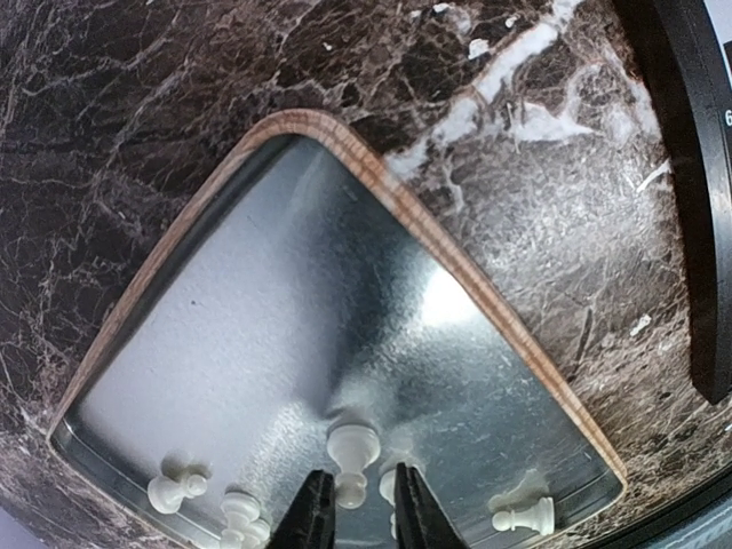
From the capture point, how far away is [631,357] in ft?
0.325

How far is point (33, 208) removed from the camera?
9.1 cm

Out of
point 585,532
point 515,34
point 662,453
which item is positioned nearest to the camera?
point 515,34

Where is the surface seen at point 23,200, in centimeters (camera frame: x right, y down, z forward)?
(-10.4, -2.3, 9.0)

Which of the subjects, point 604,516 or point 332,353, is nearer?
point 332,353

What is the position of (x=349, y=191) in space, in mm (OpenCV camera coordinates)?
(-1, -18, 83)

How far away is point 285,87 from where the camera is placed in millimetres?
77

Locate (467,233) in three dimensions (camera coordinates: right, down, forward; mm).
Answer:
(26, -10, 88)

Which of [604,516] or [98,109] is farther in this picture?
[604,516]

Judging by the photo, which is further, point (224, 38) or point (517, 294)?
point (517, 294)

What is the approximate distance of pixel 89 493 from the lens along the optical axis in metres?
0.157

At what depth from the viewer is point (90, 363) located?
0.092 m

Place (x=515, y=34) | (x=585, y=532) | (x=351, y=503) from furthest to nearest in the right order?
(x=585, y=532), (x=351, y=503), (x=515, y=34)

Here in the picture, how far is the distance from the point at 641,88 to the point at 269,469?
0.159 metres

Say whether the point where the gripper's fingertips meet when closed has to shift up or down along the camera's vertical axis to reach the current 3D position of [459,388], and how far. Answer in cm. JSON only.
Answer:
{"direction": "up", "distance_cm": 2.3}

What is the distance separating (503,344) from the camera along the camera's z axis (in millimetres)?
97

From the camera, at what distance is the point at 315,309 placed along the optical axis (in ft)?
0.314

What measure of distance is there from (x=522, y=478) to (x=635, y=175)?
4.22 inches

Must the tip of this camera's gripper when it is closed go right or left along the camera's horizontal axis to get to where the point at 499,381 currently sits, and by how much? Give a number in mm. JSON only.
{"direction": "right", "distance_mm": 38}

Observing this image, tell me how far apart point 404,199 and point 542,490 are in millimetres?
127

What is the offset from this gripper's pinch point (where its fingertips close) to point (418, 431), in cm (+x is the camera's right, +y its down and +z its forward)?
(1.6, -0.7, 1.9)

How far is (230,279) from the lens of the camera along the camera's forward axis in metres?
0.094

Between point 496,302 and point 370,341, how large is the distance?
3.4 centimetres

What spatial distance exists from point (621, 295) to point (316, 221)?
0.084 metres

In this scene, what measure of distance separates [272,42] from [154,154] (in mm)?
39

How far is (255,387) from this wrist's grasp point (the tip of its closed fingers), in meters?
0.041

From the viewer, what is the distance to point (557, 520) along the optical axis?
12.0 centimetres
